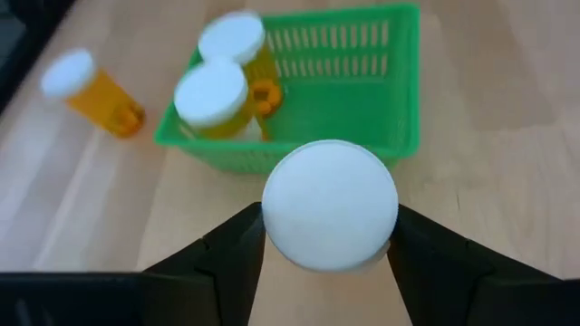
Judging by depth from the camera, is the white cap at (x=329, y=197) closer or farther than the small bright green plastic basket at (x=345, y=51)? closer
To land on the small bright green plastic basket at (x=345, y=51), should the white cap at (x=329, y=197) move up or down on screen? up
